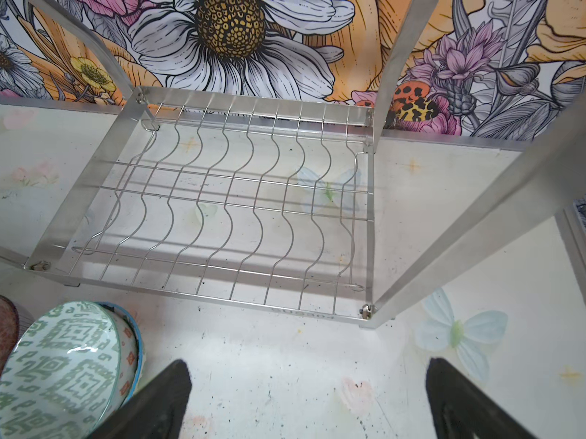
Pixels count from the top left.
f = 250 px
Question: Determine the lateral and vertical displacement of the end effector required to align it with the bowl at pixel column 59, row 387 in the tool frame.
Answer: Left by 9.9in / down by 6.2in

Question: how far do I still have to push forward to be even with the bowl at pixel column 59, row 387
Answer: ~3.8in

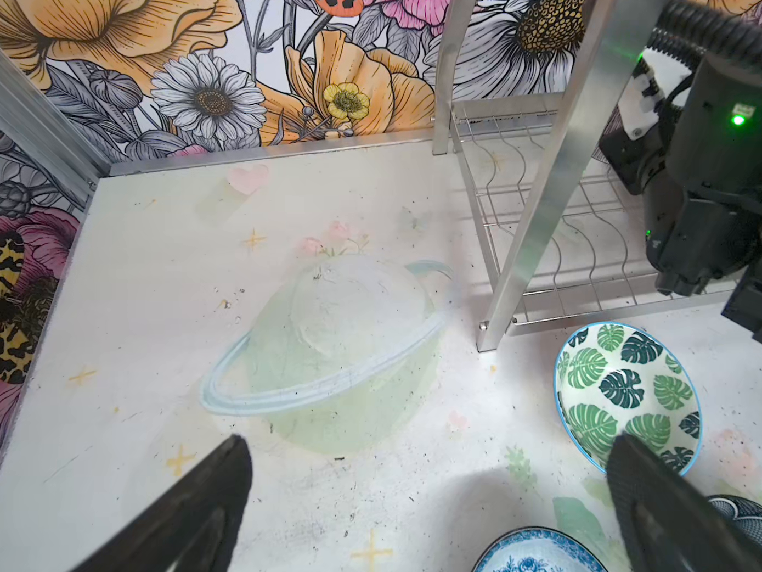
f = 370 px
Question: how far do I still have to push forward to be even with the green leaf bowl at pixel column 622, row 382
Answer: ~8.0in

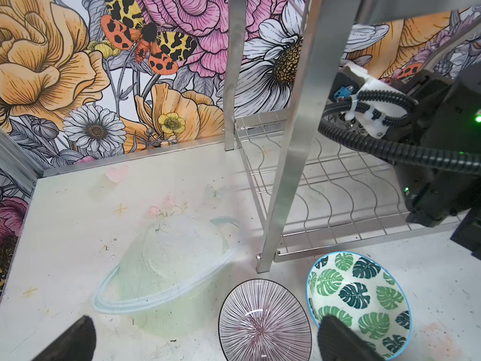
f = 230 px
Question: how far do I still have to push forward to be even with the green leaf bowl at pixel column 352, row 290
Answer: ~7.3in

